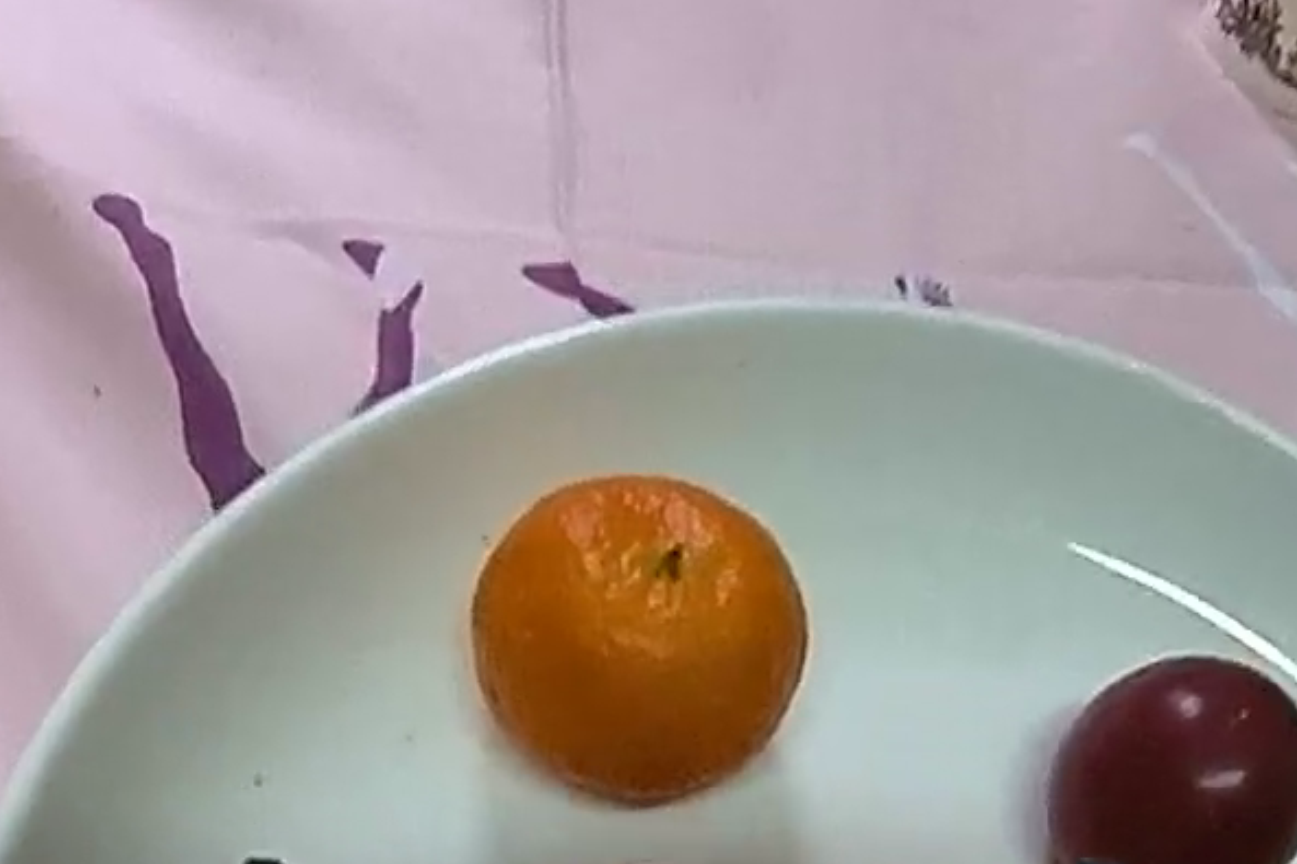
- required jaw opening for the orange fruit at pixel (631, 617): 4.4 centimeters
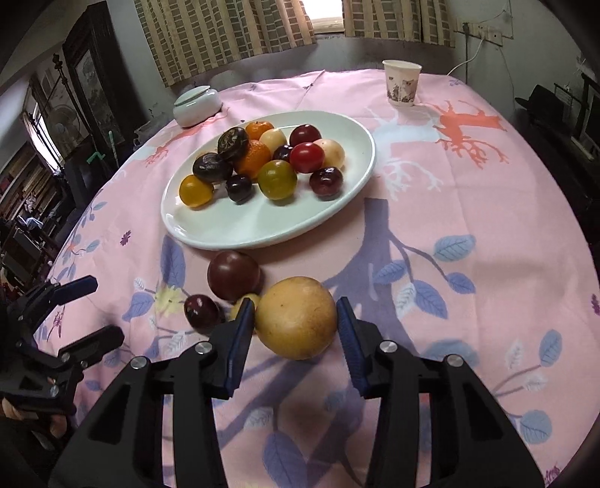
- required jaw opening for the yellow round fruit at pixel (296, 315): 4.0 centimeters
